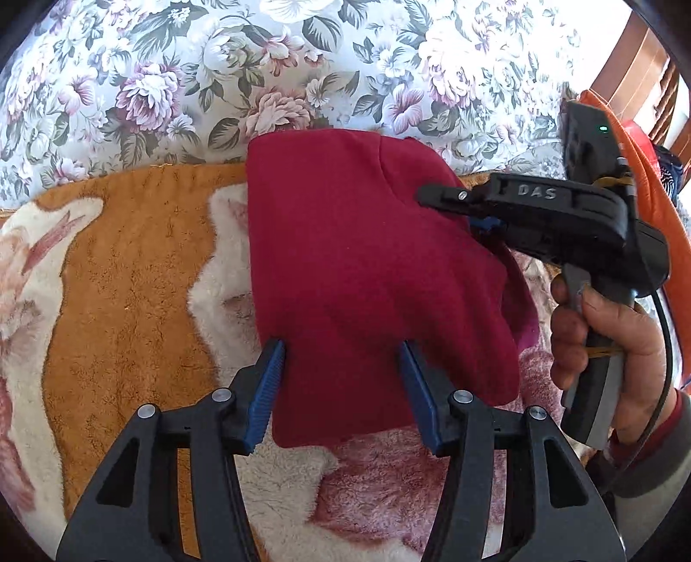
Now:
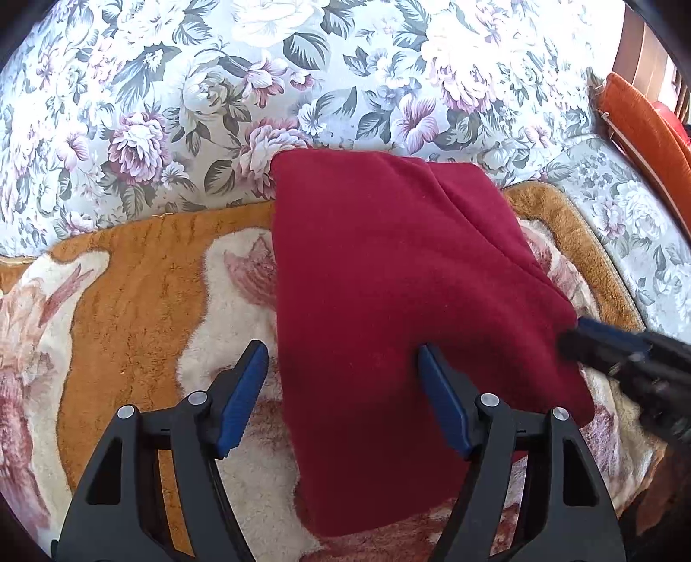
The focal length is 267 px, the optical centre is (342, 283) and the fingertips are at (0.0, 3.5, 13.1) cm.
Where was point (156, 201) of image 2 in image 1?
[156, 151]
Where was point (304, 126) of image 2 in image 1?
[309, 98]
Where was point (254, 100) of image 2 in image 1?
[269, 68]
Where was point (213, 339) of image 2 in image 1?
[225, 272]
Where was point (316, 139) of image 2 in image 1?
[318, 111]
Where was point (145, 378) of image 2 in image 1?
[153, 311]
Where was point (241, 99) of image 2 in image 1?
[258, 66]
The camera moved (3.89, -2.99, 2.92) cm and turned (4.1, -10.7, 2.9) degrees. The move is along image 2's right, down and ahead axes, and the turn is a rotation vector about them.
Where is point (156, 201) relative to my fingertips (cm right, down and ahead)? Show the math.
In image 1: (156, 151)
Lens distortion: too large to triangulate
Depth ≈ 23.7 cm
Right of the camera ≈ -21.0 cm
Down from the camera ≈ -9.2 cm
From the fingertips = (right, down, depth) − fingertips = (-21.0, -9.2, 23.7) − (0.0, 3.5, 13.1) = (-21.0, -12.7, 10.6) cm
Between the fingers? no
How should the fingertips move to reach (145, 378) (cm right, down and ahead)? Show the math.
In image 1: (153, 311)
Lens distortion: too large to triangulate
Depth ≈ 14.2 cm
Right of the camera ≈ -13.9 cm
Down from the camera ≈ 6.7 cm
From the fingertips = (right, down, depth) − fingertips = (-13.9, 6.7, 14.2) − (0.0, 3.5, 13.1) = (-13.9, 3.2, 1.1) cm
Between the fingers? no
